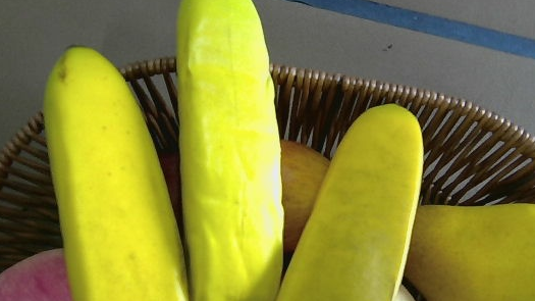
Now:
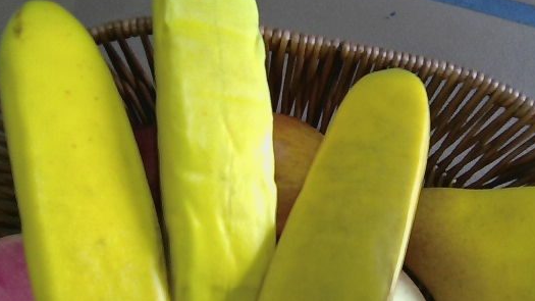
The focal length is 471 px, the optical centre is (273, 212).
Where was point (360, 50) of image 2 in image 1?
[359, 83]
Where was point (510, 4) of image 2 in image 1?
[498, 36]
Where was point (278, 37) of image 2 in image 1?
[286, 73]
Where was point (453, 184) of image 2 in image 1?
[449, 201]
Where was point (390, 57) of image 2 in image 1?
[386, 89]
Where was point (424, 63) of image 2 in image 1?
[417, 94]
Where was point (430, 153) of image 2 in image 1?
[426, 173]
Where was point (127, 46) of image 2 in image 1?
[151, 82]
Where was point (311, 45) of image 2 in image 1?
[315, 79]
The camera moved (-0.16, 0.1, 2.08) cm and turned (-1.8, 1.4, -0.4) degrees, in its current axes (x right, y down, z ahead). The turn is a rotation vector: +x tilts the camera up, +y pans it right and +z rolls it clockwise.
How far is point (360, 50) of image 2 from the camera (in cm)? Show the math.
Match in image 1: (359, 83)
Lens distortion: small
Corrected for the turn = (359, 83) rotated by (1.8, -1.4, 0.4) degrees = (349, 68)
Shift in y = 68 - 50 = 18 px
Pixels from centre = 68 - 212 = -144 px
Depth = (focal length × move down - pixels from centre × move ahead) / shift = (471 × 0.1 - (-144) × 2.08) / 18 = (47.1 - (-299.52)) / 18 = 346.62 / 18 = 19.3 cm
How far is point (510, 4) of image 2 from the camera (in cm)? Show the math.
Match in image 1: (498, 36)
Lens distortion: small
Corrected for the turn = (498, 36) rotated by (1.8, -1.4, 0.4) degrees = (488, 23)
Shift in x = 488 - 510 = -22 px
Pixels from centre = 488 - 273 = 215 px
Depth = (focal length × move right - pixels from centre × move ahead) / shift = (471 × (-0.16) - 215 × 2.08) / (-22) = (-75.36 - 447.2) / (-22) = -522.56 / (-22) = 23.8 cm
